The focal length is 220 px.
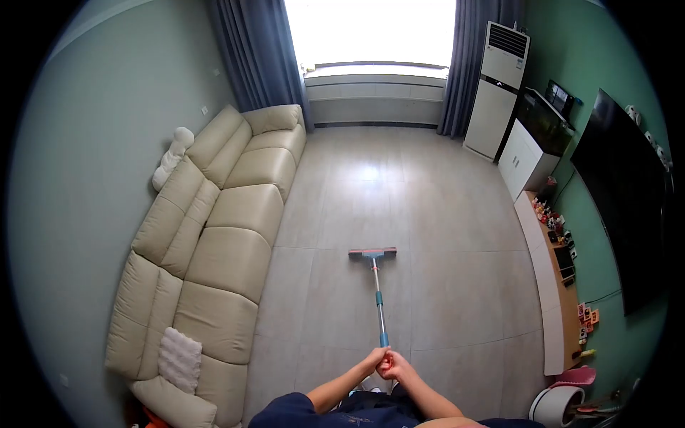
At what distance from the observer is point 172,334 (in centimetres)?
103.5

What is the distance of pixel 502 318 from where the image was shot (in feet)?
4.046

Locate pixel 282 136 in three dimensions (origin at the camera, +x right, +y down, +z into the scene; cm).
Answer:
(-67.4, -95.1, 226.0)

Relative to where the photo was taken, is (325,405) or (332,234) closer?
(325,405)

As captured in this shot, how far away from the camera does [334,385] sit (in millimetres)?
443

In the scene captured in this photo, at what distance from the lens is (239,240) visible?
1.523 metres

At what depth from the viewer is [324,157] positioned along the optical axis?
2.553 m

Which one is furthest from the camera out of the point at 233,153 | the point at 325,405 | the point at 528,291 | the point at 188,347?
the point at 233,153

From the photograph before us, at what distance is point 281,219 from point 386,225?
98.0 cm

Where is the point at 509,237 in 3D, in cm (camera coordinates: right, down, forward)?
(157.5, 15.0, 164.6)

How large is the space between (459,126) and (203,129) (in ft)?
10.123

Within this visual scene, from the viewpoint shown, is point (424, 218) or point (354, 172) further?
point (354, 172)

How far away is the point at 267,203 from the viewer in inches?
70.17

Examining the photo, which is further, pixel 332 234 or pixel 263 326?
pixel 332 234

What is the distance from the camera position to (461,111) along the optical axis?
2364 mm

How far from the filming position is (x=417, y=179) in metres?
2.182

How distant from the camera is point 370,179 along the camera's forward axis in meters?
2.305

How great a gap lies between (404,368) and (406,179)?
1.983 meters

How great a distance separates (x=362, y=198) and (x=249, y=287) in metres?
1.318

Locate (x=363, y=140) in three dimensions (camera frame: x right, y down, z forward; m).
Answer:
(0.259, -1.019, 2.622)

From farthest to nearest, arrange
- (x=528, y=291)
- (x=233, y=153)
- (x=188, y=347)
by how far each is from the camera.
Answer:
(x=233, y=153)
(x=528, y=291)
(x=188, y=347)

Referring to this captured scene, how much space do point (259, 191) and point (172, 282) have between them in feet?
3.557

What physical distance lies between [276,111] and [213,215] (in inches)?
53.01
